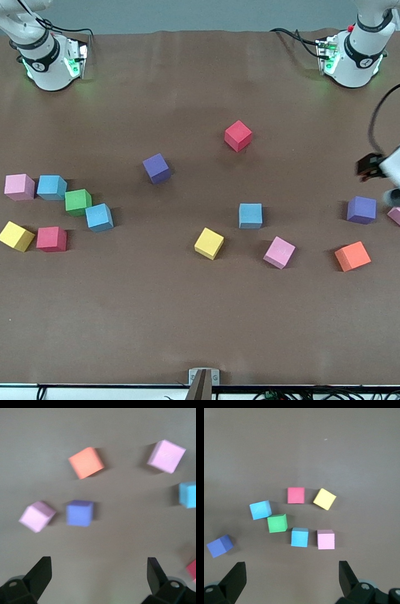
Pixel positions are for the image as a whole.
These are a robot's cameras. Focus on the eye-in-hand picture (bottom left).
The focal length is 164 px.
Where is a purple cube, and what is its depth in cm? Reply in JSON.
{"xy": [78, 513], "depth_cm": 45.7}
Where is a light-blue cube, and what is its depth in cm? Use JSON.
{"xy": [195, 494], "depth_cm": 42.5}
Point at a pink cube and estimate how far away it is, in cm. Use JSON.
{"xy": [36, 516], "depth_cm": 46.7}
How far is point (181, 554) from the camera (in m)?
0.546
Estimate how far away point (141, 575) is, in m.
0.575
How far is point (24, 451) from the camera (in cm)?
47.5
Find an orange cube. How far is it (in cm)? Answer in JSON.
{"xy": [85, 462], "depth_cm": 41.7}
